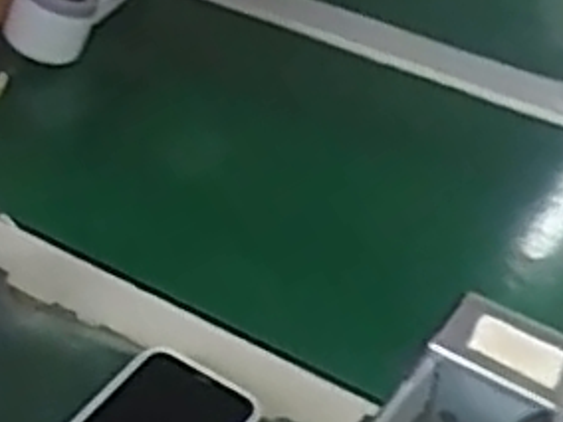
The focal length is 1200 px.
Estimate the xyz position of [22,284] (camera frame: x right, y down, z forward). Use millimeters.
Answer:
(-148, 42, 673)

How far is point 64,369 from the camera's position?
62.0 cm

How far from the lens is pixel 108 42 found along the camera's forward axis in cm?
88.9

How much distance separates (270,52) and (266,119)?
5.4 cm

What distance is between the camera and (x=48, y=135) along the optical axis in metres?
0.847

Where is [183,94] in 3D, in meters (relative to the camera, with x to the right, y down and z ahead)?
(-0.074, -0.088, 0.894)

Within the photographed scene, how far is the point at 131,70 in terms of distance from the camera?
34.81 inches

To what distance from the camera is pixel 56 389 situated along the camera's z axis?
0.607 meters

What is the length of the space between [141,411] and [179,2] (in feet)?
1.328

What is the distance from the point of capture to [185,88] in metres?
0.895

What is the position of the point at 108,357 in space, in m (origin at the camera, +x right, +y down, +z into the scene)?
(-0.091, 0.077, 0.622)

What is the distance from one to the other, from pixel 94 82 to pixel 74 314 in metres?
0.278

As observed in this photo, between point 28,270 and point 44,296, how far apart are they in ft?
0.062

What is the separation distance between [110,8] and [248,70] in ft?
0.391

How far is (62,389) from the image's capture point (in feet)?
1.989

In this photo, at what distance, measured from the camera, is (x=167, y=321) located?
662 millimetres

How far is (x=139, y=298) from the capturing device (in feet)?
2.196

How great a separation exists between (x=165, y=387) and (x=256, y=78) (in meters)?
0.349
